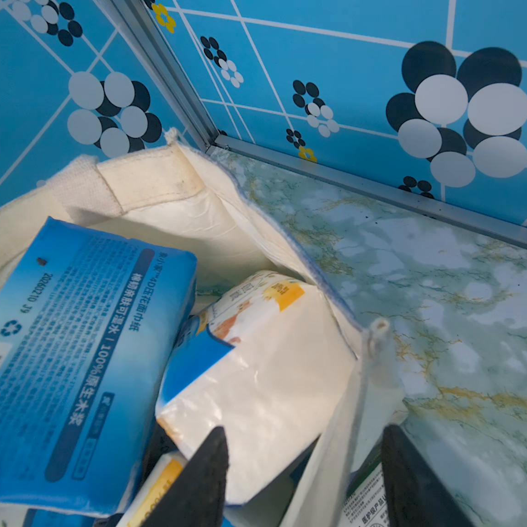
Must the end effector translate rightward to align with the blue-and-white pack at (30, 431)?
no
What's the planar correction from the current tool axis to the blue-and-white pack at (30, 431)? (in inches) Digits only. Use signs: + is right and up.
-4.6, -1.2
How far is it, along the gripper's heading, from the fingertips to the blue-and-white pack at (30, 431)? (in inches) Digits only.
1.0
